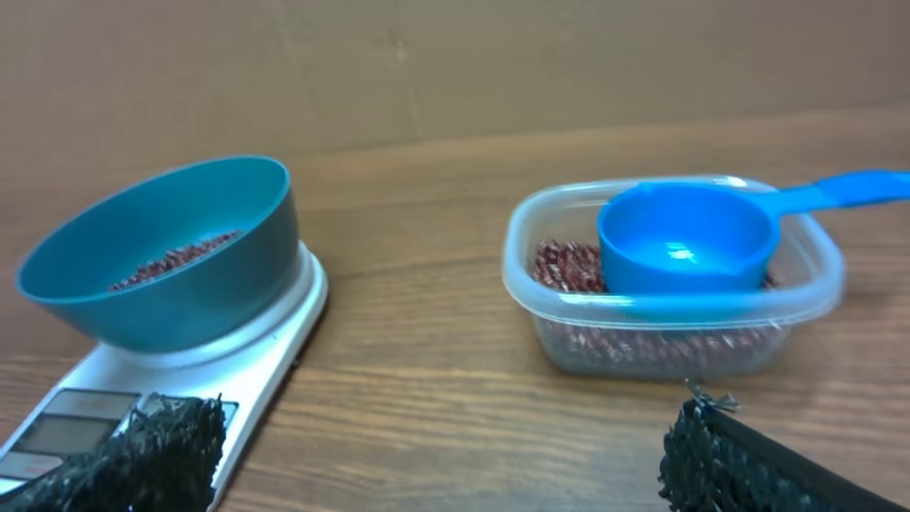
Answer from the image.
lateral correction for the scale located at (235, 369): left
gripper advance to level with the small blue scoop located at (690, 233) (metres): 0.193
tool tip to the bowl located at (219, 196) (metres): 0.349
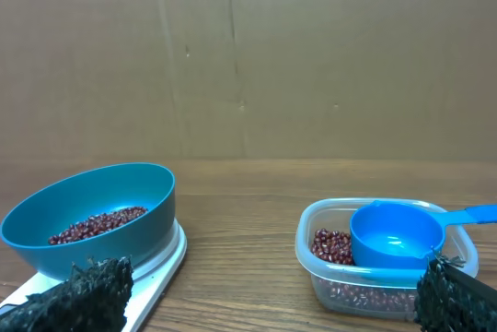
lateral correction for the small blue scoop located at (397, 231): right
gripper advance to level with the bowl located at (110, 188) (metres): 0.277
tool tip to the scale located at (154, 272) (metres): 0.282
